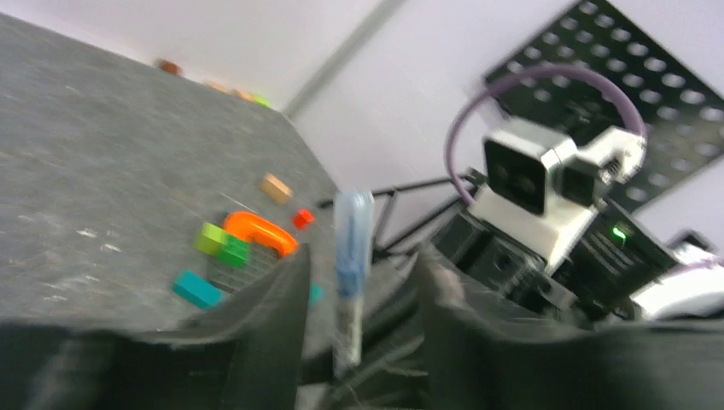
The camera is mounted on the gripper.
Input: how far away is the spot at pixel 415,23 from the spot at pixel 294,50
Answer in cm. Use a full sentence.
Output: distance from the spot at pixel 294,50 to the spot at pixel 415,23 is roughly 29.7 centimetres
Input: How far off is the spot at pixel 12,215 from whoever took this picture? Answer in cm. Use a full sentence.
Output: The camera is separated from the spot at pixel 12,215 by 31.5 centimetres.
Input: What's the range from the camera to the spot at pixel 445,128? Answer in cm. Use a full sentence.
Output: The range from the camera to the spot at pixel 445,128 is 85.3 centimetres.
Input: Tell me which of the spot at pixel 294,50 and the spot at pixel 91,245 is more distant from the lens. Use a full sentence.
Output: Of the spot at pixel 294,50 and the spot at pixel 91,245, the one sitting further away is the spot at pixel 294,50.
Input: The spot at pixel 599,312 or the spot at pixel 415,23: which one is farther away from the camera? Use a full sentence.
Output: Seen from the camera, of the spot at pixel 599,312 and the spot at pixel 415,23 the further one is the spot at pixel 415,23.
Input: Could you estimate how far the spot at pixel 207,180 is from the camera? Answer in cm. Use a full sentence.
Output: In camera coordinates, the spot at pixel 207,180 has a depth of 54.9 centimetres.
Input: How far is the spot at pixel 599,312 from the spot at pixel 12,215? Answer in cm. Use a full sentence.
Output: The Euclidean distance from the spot at pixel 599,312 to the spot at pixel 12,215 measures 47.1 centimetres.
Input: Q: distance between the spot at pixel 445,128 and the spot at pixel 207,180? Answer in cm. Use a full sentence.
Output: Taking depth into account, the spot at pixel 445,128 and the spot at pixel 207,180 are 53.5 centimetres apart.
